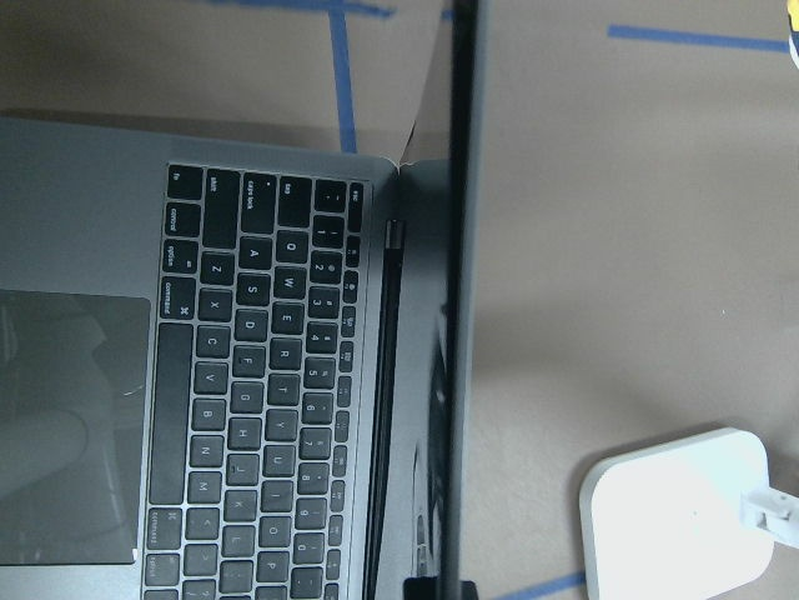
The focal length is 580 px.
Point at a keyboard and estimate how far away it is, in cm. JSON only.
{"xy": [259, 353], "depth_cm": 29.0}
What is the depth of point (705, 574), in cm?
44.0
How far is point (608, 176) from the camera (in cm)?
41.7
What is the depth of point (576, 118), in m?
0.406
